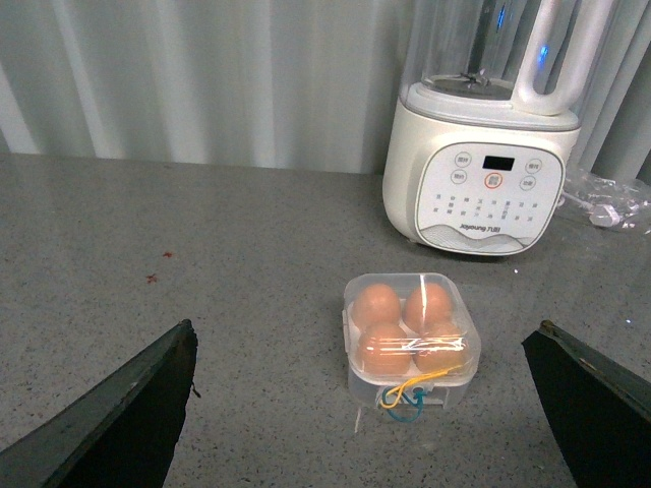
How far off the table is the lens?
The camera is at 26.4 cm.
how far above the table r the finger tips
The tips are 19.4 cm up.
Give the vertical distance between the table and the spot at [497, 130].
It's 16.4 cm up.
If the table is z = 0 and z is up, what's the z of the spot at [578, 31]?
Its height is 25.7 cm.
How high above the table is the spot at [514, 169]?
It's 12.9 cm up.
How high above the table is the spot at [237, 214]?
It's 0.0 cm up.
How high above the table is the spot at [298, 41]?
It's 21.4 cm up.
